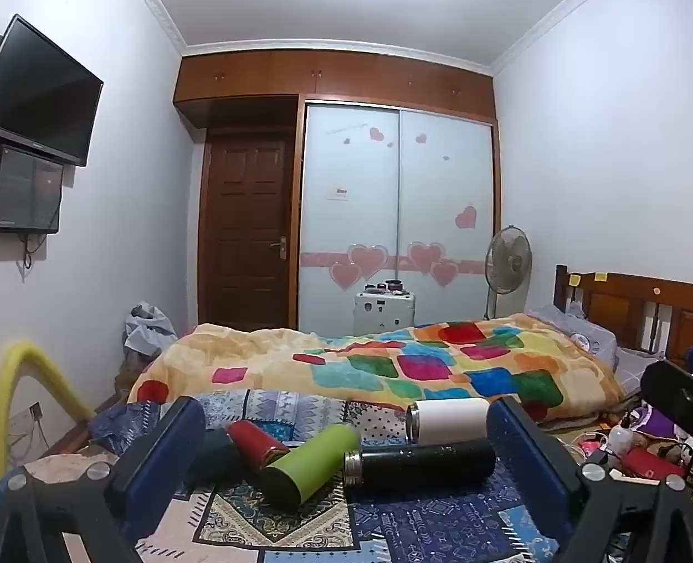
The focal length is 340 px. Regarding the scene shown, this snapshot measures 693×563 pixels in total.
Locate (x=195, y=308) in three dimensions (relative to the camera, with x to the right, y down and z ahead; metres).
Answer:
(-1.376, 0.229, 2.894)

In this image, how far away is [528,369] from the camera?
0.967 meters

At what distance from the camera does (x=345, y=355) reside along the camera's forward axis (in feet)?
3.300

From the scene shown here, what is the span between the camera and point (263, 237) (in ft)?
9.539

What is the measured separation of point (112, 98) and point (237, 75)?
1106 millimetres

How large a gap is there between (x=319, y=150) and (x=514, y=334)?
180.4cm

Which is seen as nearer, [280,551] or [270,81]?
[280,551]

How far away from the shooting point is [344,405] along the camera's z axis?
74.8 cm

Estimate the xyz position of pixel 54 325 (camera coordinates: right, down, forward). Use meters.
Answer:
(-1.249, 0.163, 1.047)

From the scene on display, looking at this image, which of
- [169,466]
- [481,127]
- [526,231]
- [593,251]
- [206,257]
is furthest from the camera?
[206,257]

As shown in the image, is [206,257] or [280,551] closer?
[280,551]

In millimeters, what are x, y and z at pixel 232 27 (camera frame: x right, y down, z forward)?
(-830, -1896, 1895)

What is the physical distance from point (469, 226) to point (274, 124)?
190.5cm

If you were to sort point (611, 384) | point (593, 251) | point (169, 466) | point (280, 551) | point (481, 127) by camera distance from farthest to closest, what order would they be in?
1. point (481, 127)
2. point (593, 251)
3. point (611, 384)
4. point (280, 551)
5. point (169, 466)

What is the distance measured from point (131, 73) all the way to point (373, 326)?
218.3 cm

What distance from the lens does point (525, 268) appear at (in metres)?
1.954

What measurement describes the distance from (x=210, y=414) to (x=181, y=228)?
94.23 inches

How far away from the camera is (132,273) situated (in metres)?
1.822

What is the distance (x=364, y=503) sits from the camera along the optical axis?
0.364 m

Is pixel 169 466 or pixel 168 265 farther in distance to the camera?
pixel 168 265

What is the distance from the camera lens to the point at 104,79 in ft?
3.939

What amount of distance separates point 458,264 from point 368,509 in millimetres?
2268

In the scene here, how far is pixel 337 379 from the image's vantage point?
820 mm
